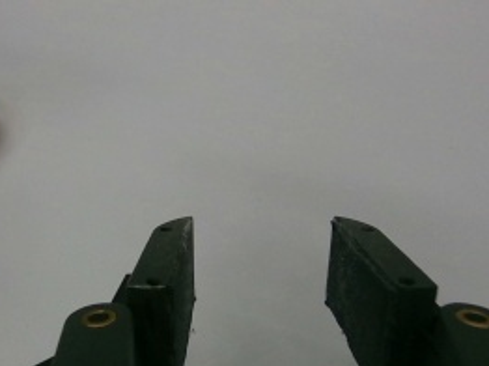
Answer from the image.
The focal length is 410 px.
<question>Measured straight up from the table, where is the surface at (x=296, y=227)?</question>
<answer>0.0 cm.</answer>
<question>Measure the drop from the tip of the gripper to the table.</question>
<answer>4.0 cm.</answer>
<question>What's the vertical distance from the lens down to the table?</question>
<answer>13.5 cm.</answer>
